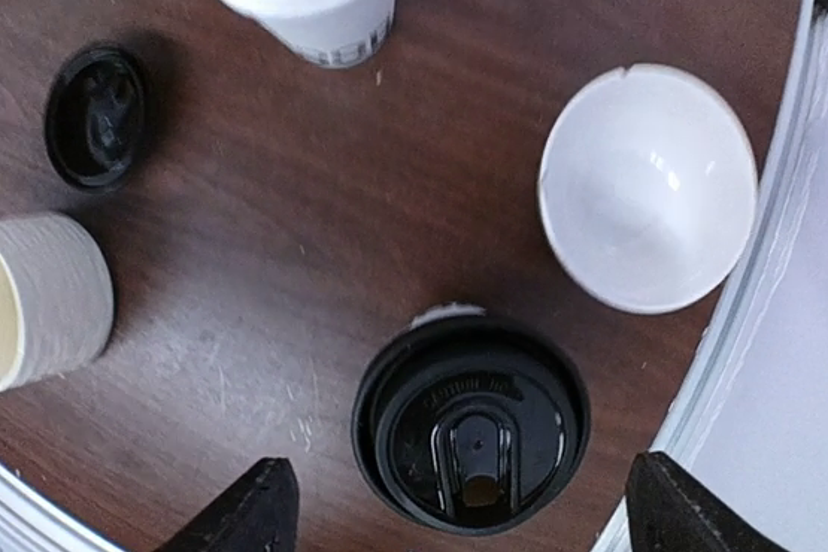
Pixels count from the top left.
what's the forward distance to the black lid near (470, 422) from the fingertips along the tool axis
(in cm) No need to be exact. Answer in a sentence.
The axial distance from the jaws to the black lid near (470, 422) is 6 centimeters.
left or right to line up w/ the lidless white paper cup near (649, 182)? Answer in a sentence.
For alignment with the lidless white paper cup near (649, 182), the direction of travel is right.
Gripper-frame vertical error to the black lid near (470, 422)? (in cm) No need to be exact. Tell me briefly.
The gripper should go 4 centimeters down.
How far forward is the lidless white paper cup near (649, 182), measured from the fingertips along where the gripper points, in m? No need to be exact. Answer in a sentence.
The along-axis distance from the fingertips to the lidless white paper cup near (649, 182) works out to 0.20 meters.
